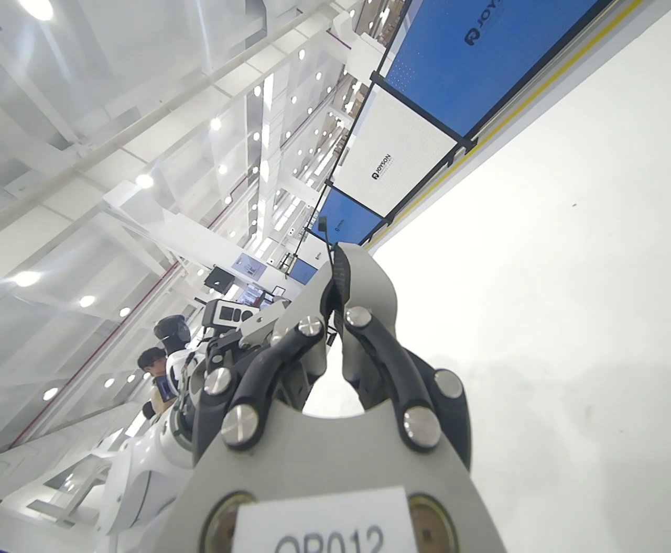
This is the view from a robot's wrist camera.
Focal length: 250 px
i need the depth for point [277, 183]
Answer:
644.0 centimetres
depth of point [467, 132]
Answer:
219.5 centimetres
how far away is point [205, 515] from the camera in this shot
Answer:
4.6 centimetres
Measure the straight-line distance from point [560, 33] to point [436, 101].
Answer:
80.5 centimetres
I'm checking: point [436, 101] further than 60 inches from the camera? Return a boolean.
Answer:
True
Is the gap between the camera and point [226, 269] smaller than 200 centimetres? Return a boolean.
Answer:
False
